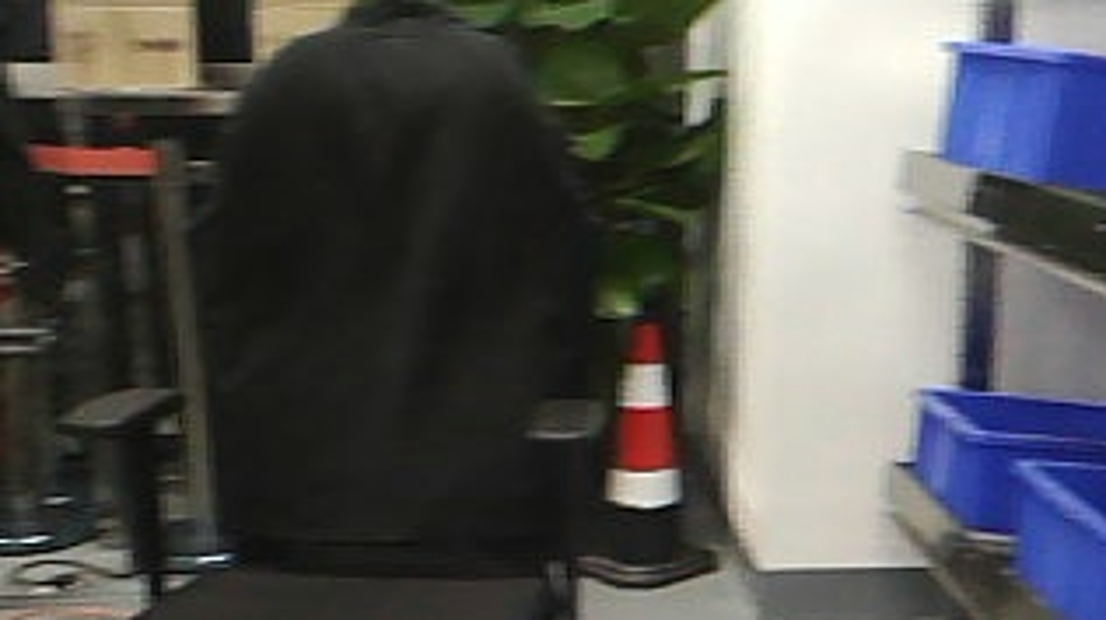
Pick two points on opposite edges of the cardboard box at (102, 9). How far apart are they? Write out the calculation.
True span ≈ 26.1 cm
Edges: (50, 12), (193, 5)
Span in pixels = √((193 − 50)² + (12 − 5)²) = 143 px
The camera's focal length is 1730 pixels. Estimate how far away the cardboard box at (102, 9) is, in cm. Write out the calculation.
Distance = focal length × true span / span in pixels = 1730 × 26.1 / 143 = 315.8 cm
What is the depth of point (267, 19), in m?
3.227
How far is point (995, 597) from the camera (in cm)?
240.0
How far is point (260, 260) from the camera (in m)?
2.275
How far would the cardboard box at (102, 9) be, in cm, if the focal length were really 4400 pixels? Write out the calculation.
Distance = focal length × true span / span in pixels = 4400 × 26.1 / 143 = 803.1 cm
